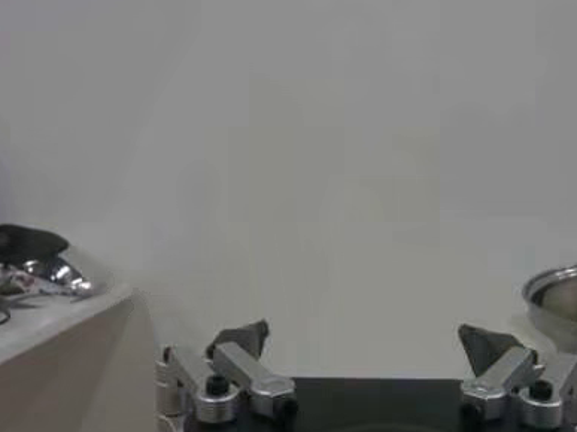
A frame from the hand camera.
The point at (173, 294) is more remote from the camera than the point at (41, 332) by 19 cm.
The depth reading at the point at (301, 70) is 69 cm.
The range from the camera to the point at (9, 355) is 54 cm.
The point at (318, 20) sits 68 cm from the camera.
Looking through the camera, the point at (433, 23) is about 65 cm away.
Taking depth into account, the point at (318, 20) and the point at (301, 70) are 7 cm apart.
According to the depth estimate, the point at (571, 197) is 64 cm from the camera.
